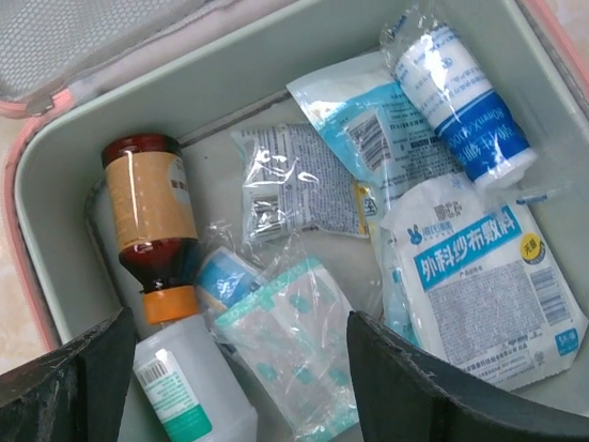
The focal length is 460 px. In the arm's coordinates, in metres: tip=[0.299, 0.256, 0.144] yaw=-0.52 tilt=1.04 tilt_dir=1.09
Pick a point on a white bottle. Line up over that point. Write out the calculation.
White bottle: pixel (206, 413)
Going straight down, the gripper lands at: (257, 329)
Offset right in the image: about -0.024 m
Offset up in the image: about -0.041 m
Image right, in the arm's axes = (cos(yaw), sin(yaw)) = (cos(-0.52), sin(-0.52)) = (0.868, -0.497)
Image up, in the arm's axes = (-sin(yaw), cos(yaw)) = (0.497, 0.868)
Move = offset right * image right + offset up * image up = -0.024 * (0.868, -0.497) + (-0.041) * (0.497, 0.868) = (-0.041, -0.024) m
Goal = tip + move = (0.299, 0.256) + (-0.041, -0.024) = (0.258, 0.232) m
Distance to move = sqrt((-0.041)^2 + (-0.024)^2) = 0.048 m
Lined up to begin with (within 0.02 m)? 0.048 >= 0.02, so no
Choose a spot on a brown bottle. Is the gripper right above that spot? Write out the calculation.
Brown bottle: pixel (143, 162)
Going straight down, the gripper lands at: (257, 329)
Offset right in the image: about -0.059 m
Offset up in the image: about 0.087 m
Image right, in the arm's axes = (cos(yaw), sin(yaw)) = (cos(-0.52), sin(-0.52)) = (0.868, -0.497)
Image up, in the arm's axes = (-sin(yaw), cos(yaw)) = (0.497, 0.868)
Move = offset right * image right + offset up * image up = -0.059 * (0.868, -0.497) + 0.087 * (0.497, 0.868) = (-0.008, 0.105) m
Goal = tip + move = (0.299, 0.256) + (-0.008, 0.105) = (0.291, 0.361) m
Distance to move = sqrt((-0.008)^2 + 0.105^2) = 0.105 m
Lined up (within 0.02 m)? 0.105 >= 0.02, so no
